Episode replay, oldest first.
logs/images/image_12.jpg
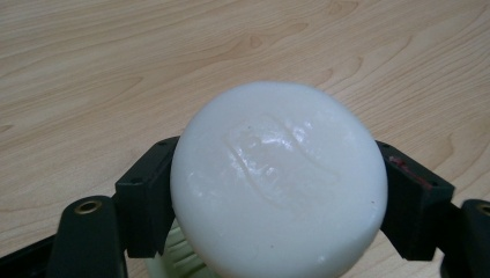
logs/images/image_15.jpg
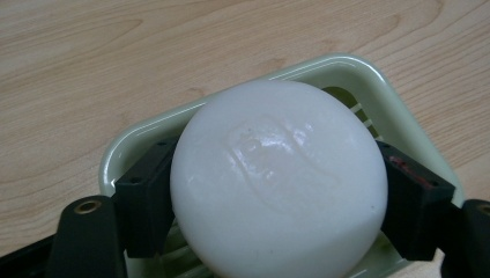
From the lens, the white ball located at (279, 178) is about 6.6 centimeters away.
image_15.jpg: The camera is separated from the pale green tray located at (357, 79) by 11.0 centimeters.
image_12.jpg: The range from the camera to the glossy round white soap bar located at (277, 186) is 6.7 centimeters.
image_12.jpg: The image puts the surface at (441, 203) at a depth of 6.6 centimeters.
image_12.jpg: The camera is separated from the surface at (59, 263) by 4.9 centimeters.
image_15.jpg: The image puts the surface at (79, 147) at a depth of 12.7 centimeters.
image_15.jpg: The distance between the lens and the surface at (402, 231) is 7.2 centimeters.
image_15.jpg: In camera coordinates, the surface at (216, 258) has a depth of 6.4 centimeters.
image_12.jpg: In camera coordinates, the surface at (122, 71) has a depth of 20.8 centimeters.
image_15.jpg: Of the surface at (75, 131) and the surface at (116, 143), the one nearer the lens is the surface at (116, 143).
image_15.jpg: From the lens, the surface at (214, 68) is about 14.5 centimeters away.
